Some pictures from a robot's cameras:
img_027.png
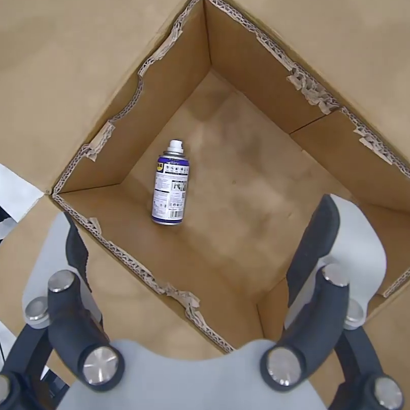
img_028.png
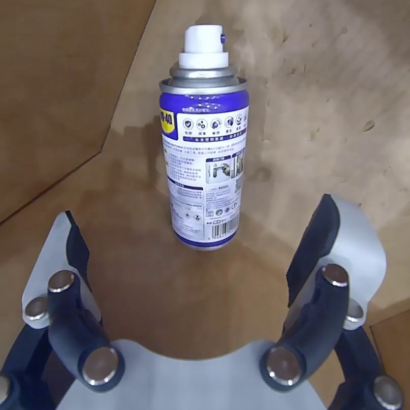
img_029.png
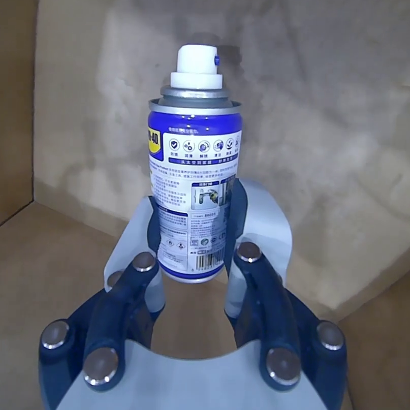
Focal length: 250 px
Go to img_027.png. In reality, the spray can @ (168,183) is 4.5 cm wide.
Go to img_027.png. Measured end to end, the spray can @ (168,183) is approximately 11.6 cm.
